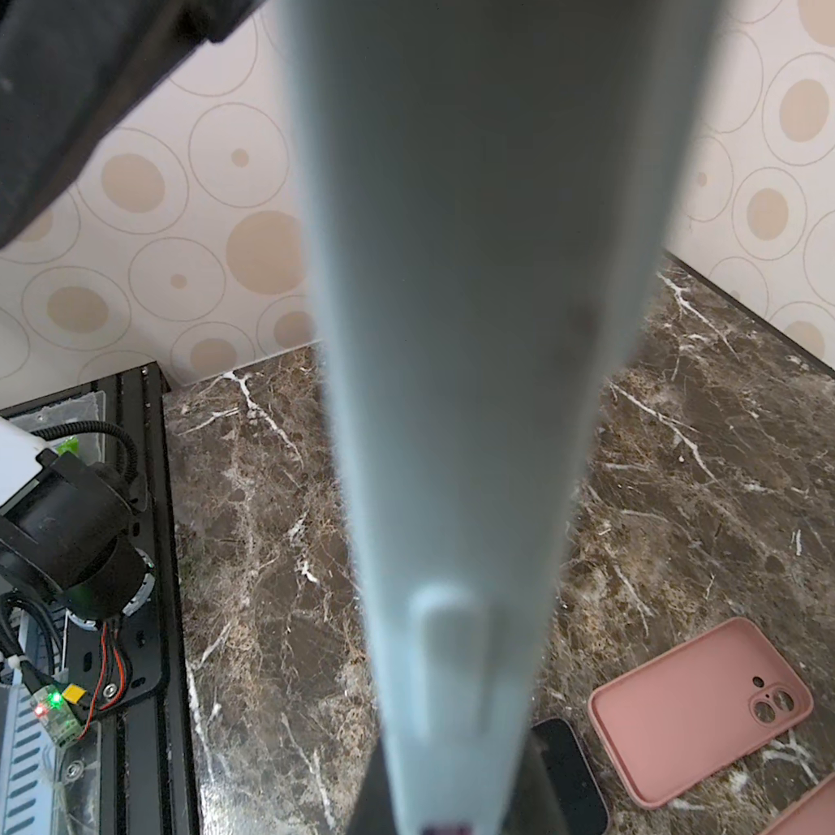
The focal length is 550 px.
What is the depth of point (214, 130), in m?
0.578
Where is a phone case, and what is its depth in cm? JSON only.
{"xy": [690, 711], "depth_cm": 39.2}
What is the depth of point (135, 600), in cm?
45.8
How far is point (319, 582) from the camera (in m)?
0.480
